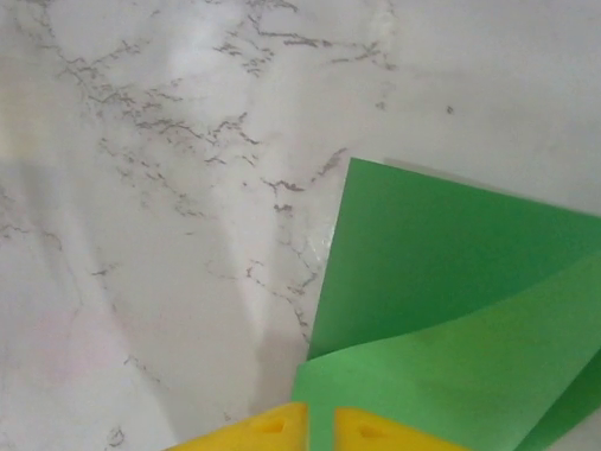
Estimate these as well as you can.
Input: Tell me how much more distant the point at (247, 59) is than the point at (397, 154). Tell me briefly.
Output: Just about 3.1 cm.
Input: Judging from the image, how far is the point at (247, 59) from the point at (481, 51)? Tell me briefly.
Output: Roughly 7.4 cm in a straight line.
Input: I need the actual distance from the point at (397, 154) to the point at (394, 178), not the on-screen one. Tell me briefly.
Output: Around 0.6 cm, point to point.
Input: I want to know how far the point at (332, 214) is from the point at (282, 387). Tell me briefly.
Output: approx 5.6 cm
